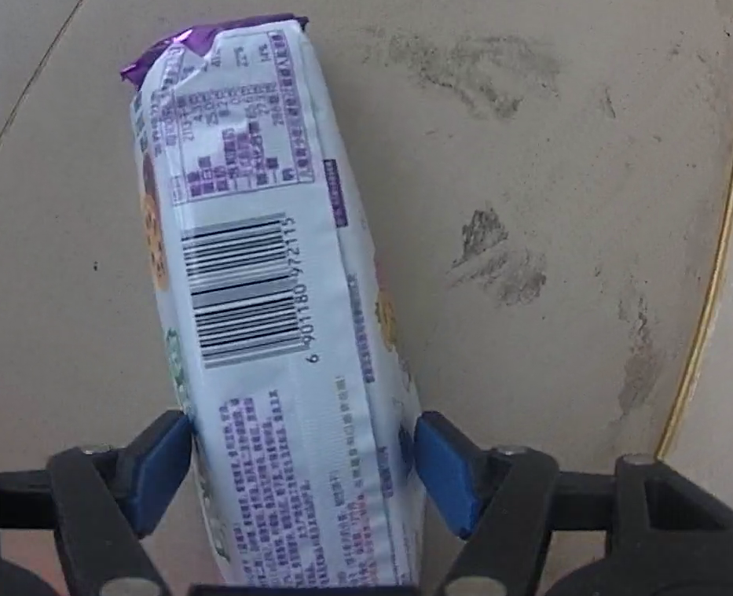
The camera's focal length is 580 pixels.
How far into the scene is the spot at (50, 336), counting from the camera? The depth is 0.140 metres.
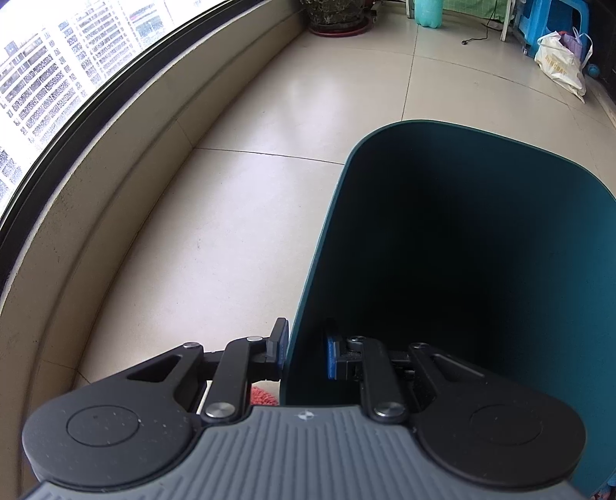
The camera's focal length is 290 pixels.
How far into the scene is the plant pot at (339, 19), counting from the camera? The depth is 0.774 metres.
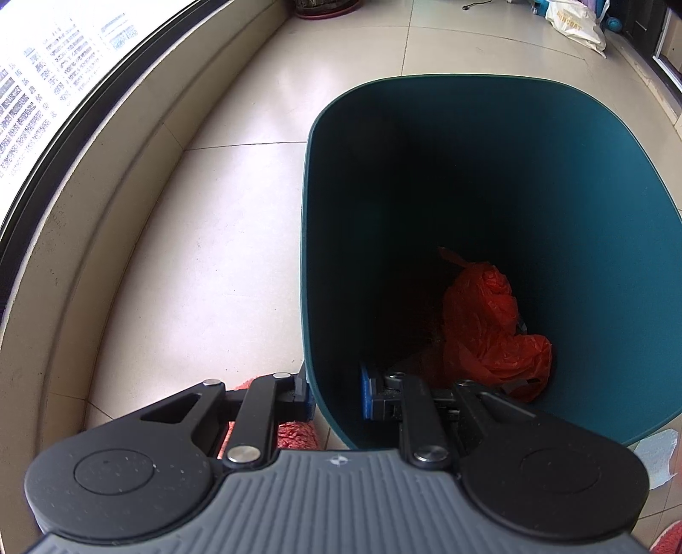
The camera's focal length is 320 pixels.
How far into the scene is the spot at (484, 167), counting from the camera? The depth is 0.209 metres.
